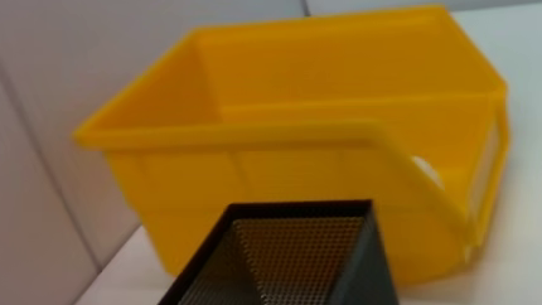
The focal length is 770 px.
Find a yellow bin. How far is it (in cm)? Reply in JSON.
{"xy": [380, 106], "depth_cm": 51.3}
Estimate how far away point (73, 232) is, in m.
0.497
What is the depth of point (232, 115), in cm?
54.6
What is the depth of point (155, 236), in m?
0.466
